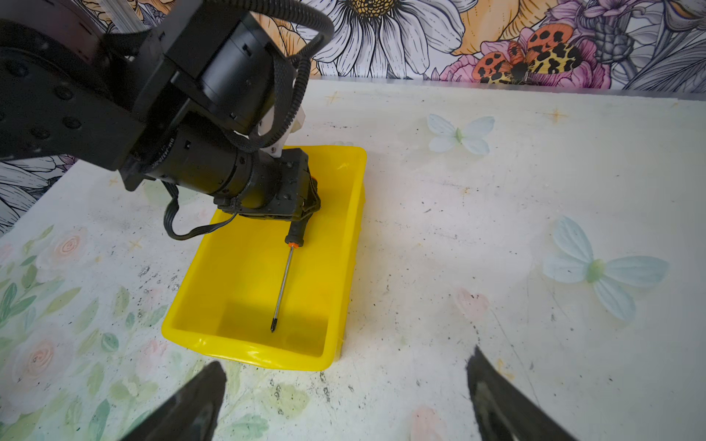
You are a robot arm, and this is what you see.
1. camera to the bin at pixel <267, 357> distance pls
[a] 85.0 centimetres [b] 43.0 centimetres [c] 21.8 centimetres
c
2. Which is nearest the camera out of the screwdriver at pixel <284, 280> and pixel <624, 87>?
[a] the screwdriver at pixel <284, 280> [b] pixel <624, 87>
a
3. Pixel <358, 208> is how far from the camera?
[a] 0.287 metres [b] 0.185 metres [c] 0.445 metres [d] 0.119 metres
a
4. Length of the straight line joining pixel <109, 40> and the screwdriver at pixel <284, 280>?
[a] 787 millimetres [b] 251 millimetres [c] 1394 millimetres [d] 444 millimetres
b
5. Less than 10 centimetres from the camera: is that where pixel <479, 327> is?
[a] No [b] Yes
a
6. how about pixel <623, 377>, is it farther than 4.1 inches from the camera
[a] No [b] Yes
b
